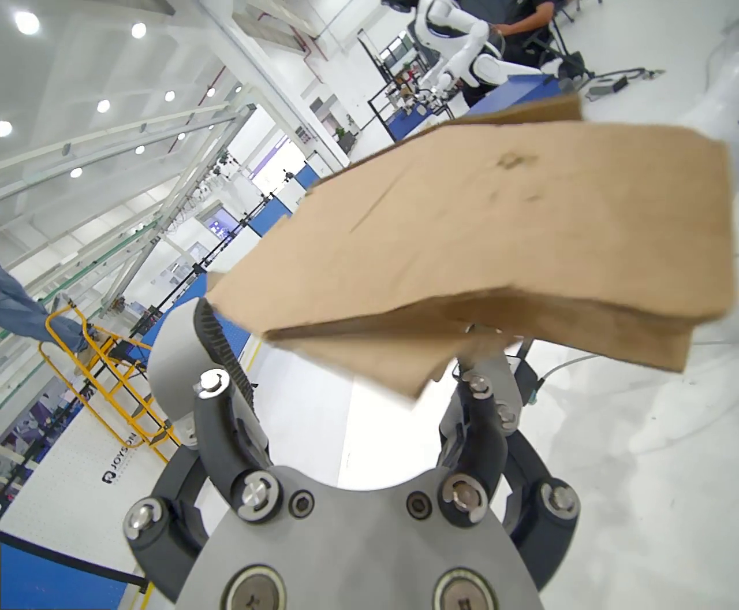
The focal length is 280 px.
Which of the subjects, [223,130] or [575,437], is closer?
[575,437]

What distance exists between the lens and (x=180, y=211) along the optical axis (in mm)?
6456

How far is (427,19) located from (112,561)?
4060 millimetres

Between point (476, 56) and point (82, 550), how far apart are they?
4.139 m

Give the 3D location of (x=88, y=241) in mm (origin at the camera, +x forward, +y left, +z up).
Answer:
(5521, 5777, 1523)

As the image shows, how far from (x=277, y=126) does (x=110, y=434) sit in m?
6.710

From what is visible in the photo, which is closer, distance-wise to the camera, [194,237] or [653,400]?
[653,400]

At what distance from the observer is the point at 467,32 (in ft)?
4.986

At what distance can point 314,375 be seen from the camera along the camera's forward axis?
2.131 metres

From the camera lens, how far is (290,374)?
2.404 meters

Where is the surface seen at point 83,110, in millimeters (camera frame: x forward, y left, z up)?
(4192, 4698, 3444)

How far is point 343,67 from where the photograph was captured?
20.133 feet

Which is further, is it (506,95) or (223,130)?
(223,130)

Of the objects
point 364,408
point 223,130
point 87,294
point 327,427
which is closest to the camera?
point 364,408

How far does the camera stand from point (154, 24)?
14.154ft

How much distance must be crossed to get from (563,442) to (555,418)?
0.030 meters

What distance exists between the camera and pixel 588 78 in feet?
6.911

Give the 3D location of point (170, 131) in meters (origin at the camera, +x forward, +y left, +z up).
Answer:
(5.059, 3.643, 3.478)

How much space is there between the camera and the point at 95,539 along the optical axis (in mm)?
1624

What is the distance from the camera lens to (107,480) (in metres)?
1.840

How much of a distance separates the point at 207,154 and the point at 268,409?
6.809 meters

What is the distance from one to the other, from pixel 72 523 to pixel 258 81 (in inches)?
294.75

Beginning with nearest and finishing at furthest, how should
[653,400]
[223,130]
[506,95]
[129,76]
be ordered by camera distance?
[653,400] → [506,95] → [129,76] → [223,130]
